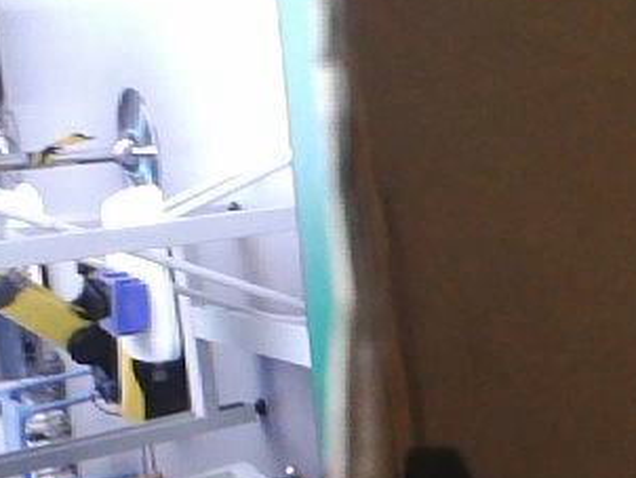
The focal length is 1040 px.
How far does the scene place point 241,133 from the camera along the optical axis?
8.671 ft

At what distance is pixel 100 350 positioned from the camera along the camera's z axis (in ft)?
10.190

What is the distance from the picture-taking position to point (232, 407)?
2.733 m

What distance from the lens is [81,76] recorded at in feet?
12.167

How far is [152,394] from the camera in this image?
2.918 meters

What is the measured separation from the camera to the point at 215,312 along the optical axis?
261.2 cm

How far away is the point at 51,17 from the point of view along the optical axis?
12.862ft

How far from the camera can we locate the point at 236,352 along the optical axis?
275.7cm

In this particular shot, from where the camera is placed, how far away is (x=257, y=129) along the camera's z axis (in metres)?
2.558
